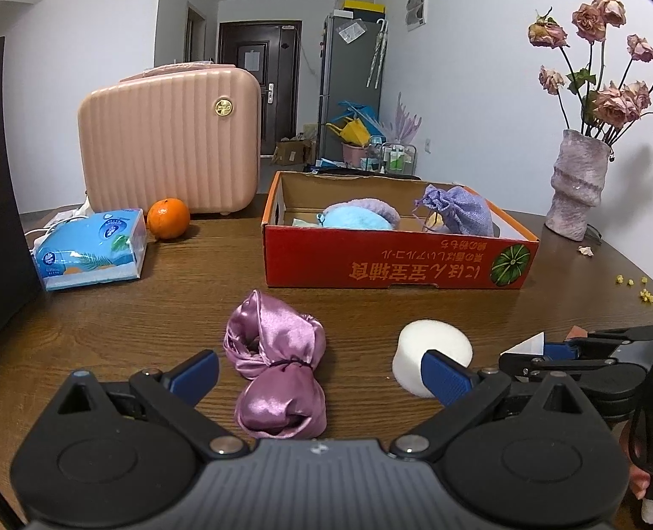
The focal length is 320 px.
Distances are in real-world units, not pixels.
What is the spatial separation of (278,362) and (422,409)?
0.363 feet

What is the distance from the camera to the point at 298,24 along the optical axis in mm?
3552

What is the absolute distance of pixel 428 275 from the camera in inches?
13.19

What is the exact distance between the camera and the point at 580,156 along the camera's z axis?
0.478 meters

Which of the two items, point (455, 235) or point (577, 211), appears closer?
point (455, 235)

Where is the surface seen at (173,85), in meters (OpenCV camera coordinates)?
(-0.215, -0.259, 0.363)

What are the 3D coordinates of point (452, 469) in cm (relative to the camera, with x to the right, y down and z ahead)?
(2.5, 3.9, 4.9)

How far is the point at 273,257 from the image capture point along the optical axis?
1.014 ft

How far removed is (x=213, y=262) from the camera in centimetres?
36.8

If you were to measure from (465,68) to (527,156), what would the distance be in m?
0.676

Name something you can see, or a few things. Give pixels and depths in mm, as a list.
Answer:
- blue tissue pack [91, 249]: 283 mm
- pink ribbed suitcase [169, 139]: 401 mm
- pale textured vase [580, 186]: 499 mm

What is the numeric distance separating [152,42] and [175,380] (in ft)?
9.300

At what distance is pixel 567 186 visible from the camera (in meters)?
0.523

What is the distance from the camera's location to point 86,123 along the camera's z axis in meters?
0.353

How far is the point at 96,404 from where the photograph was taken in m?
0.064

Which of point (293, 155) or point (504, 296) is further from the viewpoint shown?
point (293, 155)

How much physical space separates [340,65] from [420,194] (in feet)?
8.627

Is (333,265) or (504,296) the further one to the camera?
(504,296)
